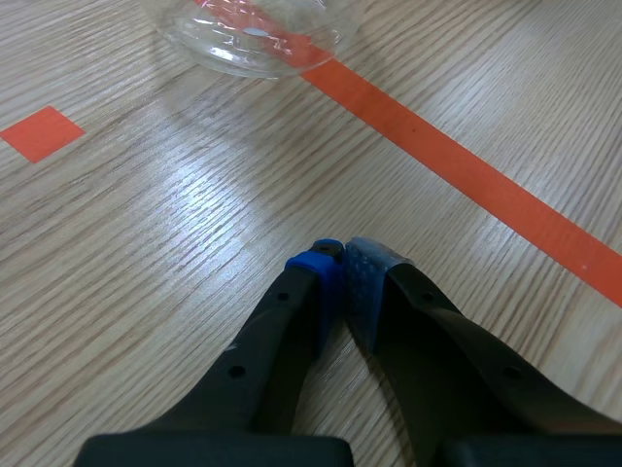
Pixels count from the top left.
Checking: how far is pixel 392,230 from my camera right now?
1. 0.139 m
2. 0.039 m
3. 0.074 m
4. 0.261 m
1
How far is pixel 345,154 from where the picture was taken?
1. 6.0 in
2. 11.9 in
1
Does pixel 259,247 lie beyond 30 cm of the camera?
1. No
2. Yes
1
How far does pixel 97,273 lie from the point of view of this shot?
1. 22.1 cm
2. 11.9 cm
2
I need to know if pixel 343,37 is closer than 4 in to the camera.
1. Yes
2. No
2
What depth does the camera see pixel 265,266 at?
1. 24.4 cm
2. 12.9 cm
2
